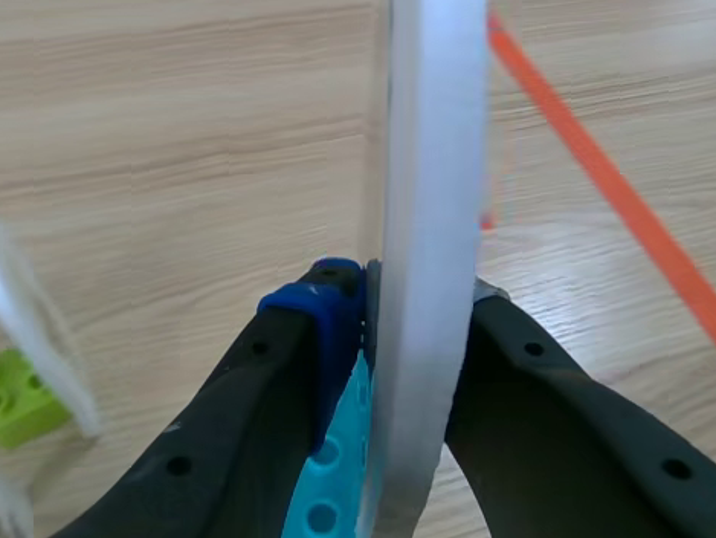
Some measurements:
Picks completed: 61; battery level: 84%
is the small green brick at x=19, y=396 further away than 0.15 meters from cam Yes
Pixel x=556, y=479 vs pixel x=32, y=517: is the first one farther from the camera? No
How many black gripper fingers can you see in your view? Two
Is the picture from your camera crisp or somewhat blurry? Somewhat blurry
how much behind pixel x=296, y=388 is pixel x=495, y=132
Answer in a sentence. Seen from the camera, pixel x=495, y=132 lies further off than pixel x=296, y=388 by about 0.24 meters.
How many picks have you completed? 61 picks
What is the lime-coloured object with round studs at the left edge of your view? A toy building brick
